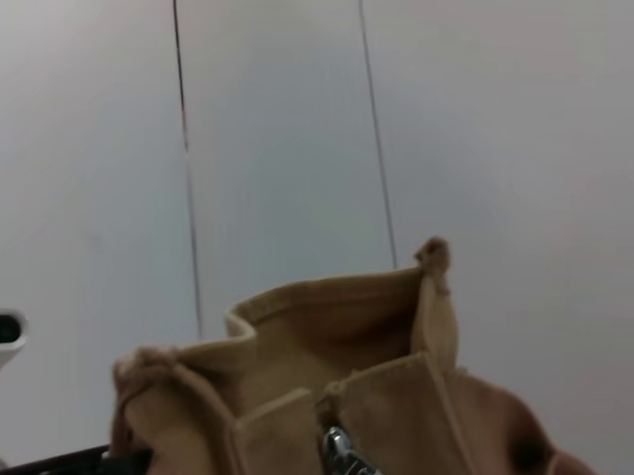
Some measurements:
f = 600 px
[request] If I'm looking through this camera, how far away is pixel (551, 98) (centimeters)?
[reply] 55.1 centimeters
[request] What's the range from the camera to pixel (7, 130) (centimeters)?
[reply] 82.4 centimeters
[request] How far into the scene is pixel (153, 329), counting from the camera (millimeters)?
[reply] 911 millimeters
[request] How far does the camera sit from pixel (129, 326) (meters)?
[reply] 0.889 meters
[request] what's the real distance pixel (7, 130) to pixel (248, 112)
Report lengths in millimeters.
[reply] 327 millimeters
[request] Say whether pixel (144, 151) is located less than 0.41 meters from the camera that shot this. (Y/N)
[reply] N
